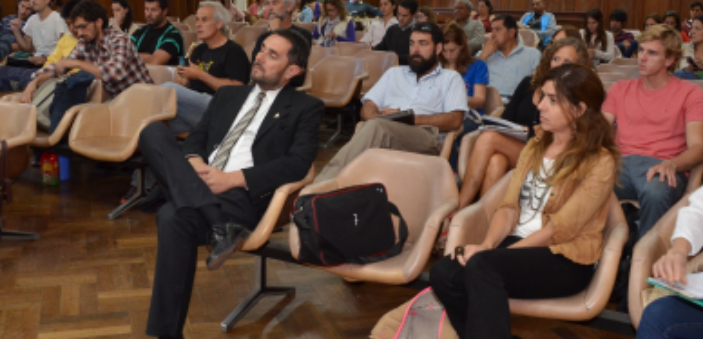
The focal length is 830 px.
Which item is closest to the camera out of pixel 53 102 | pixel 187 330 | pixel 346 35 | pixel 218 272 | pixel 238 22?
pixel 187 330

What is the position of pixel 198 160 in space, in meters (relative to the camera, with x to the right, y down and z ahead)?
(-0.60, -0.04, 3.29)

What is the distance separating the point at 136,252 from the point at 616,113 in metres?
2.43

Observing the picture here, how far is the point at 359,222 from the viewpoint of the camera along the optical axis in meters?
2.91

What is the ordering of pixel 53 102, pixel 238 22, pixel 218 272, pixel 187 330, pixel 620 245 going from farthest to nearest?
1. pixel 238 22
2. pixel 53 102
3. pixel 218 272
4. pixel 187 330
5. pixel 620 245

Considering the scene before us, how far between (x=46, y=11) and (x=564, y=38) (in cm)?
449

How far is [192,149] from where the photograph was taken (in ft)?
11.3

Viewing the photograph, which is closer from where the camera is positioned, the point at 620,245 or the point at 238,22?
the point at 620,245

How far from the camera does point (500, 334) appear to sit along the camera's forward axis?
2.39 meters

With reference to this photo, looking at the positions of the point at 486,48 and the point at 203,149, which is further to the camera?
the point at 486,48

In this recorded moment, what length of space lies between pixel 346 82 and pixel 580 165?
417 cm

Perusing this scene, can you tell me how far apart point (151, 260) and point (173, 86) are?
1235 mm

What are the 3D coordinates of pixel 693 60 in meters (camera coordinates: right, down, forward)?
(2.42, -0.77, 5.87)

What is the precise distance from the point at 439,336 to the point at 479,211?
49 centimetres

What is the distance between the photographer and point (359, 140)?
150 inches

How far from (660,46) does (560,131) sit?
1117 mm

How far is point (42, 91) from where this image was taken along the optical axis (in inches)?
203

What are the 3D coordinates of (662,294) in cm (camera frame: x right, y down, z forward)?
(89, 36, 236)

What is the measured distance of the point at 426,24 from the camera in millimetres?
4585

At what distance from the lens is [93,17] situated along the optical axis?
516 centimetres

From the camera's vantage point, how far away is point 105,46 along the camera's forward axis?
17.1ft

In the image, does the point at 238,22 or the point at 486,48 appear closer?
the point at 486,48

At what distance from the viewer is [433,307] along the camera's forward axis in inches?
108
